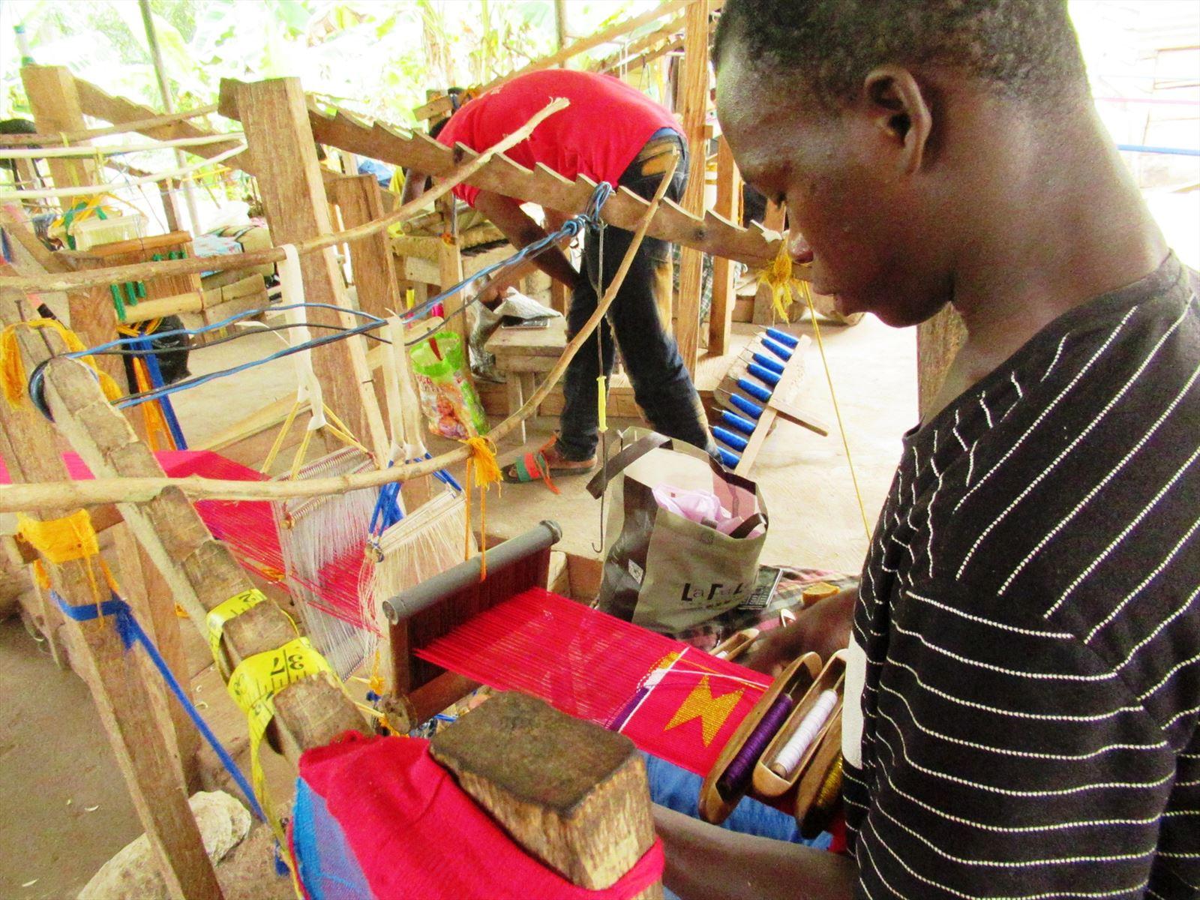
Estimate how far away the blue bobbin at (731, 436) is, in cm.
360.4
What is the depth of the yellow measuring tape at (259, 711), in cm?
64.1
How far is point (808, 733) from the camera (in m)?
1.17
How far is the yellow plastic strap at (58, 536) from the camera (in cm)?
110.8
